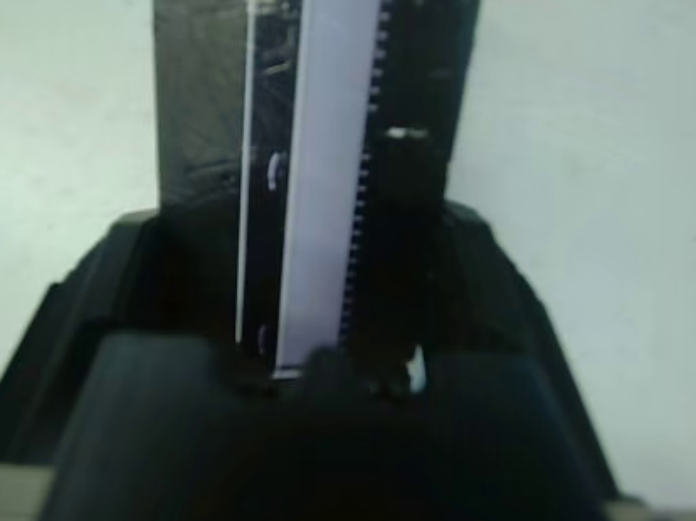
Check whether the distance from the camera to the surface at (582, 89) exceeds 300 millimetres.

Nope.

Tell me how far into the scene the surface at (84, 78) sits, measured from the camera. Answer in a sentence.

It's roughly 141 millimetres from the lens.

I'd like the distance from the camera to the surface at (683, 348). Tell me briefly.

Around 167 millimetres.

